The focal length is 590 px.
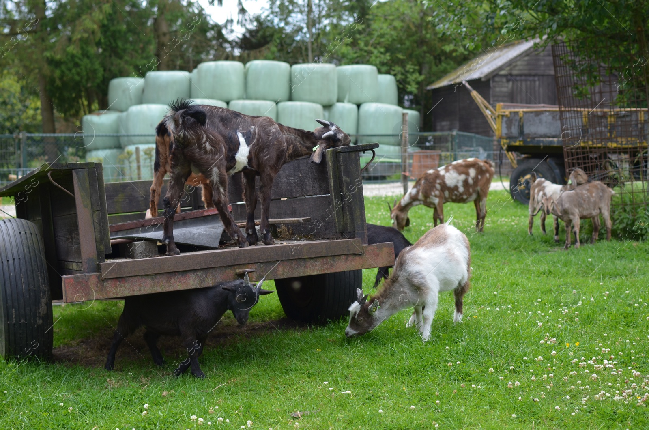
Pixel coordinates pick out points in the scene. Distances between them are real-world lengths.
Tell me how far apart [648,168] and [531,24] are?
3090mm

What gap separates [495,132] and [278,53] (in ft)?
64.7

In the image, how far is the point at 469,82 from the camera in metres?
29.0

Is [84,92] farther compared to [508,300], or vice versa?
[84,92]

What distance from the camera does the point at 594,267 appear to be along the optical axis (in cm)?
766

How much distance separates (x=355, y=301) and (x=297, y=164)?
4.57 ft

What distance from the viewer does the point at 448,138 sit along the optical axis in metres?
23.1

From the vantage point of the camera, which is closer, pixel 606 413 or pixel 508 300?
pixel 606 413

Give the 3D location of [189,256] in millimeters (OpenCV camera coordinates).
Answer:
(-919, 286, 4031)

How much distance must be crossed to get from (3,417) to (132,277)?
46.6 inches

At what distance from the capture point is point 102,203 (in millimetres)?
3969

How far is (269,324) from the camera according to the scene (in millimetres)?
5914

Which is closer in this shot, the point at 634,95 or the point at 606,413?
the point at 606,413

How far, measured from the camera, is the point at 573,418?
12.0ft

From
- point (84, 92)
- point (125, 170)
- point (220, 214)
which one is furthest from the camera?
point (84, 92)

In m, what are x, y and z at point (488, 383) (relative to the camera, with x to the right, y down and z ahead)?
(1.17, 1.20, 4.20)

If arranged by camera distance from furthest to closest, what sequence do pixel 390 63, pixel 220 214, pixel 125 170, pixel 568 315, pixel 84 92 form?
pixel 390 63, pixel 84 92, pixel 125 170, pixel 568 315, pixel 220 214

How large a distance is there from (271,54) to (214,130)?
82.3 ft

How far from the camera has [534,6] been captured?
8.84 meters

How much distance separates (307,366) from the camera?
4.58m

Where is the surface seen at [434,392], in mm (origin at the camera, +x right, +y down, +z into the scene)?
(759, 1230, 4090)

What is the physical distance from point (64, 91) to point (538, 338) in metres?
25.2

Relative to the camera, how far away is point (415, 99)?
34625 mm
